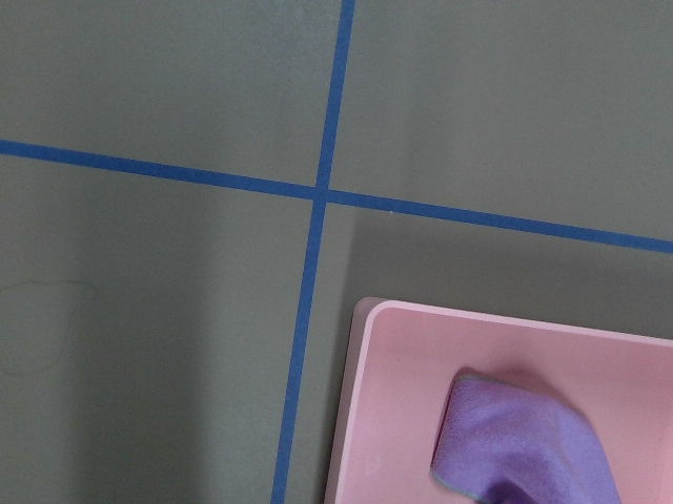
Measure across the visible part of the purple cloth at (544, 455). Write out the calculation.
True span ≈ 14.2 cm
Edge pixels: (442, 429), (610, 473)
Apparent span = sqrt((610 - 442)^2 + (473 - 429)^2) = 174 px
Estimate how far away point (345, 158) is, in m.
0.38
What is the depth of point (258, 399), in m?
0.37
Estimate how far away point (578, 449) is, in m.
0.38
